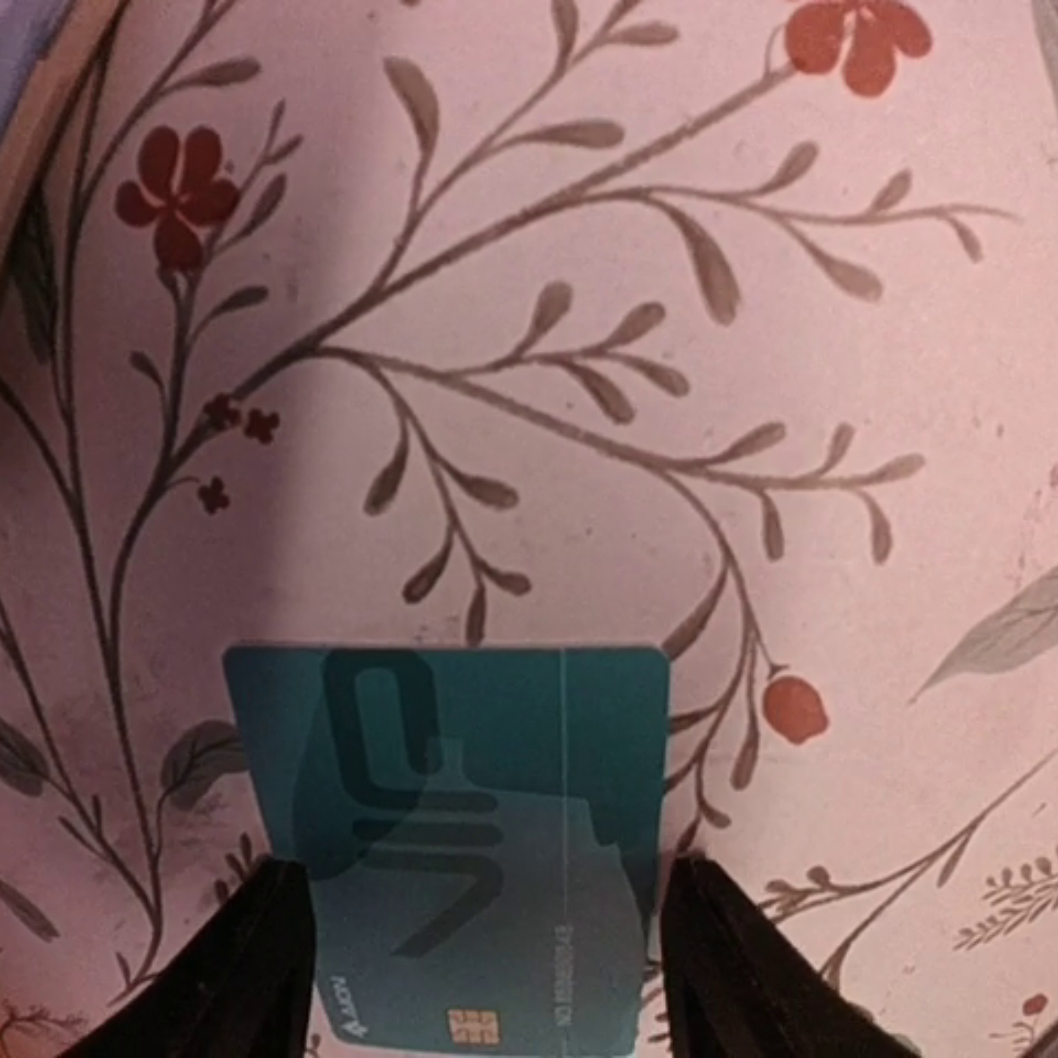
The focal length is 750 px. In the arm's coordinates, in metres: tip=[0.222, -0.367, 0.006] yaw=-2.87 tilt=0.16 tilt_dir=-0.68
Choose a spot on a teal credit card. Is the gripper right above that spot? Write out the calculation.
Teal credit card: pixel (461, 799)
Spot straight below the gripper: (490, 885)
Offset right in the picture ≈ -0.004 m
Offset up in the picture ≈ 0.017 m
Picture right, in the arm's axes = (cos(yaw), sin(yaw)) = (cos(-2.87), sin(-2.87)) = (-0.963, -0.268)
Picture up, in the arm's axes = (-sin(yaw), cos(yaw)) = (0.268, -0.963)
Move = offset right × picture right + offset up × picture up = -0.004 × (-0.963, -0.268) + 0.017 × (0.268, -0.963) = (0.008, -0.015) m
Goal = tip + move = (0.222, -0.367) + (0.008, -0.015) = (0.230, -0.382) m
Distance to move = √(0.008² + (-0.015)²) = 0.017 m
Lined up (within 0.02 m)? 0.017 < 0.02, so yes
